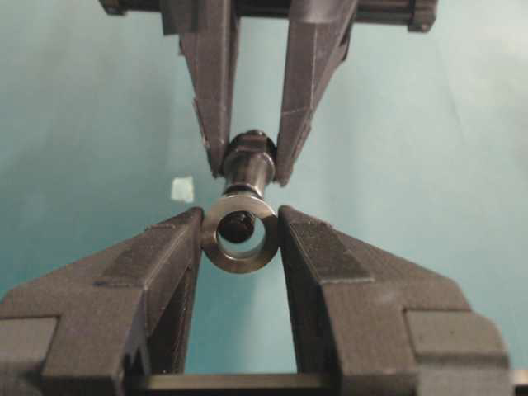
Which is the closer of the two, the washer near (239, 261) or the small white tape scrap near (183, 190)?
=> The washer
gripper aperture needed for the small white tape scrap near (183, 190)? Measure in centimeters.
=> 1.2 cm
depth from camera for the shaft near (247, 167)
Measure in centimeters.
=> 16.2 cm
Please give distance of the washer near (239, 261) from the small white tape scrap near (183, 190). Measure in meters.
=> 0.118 m
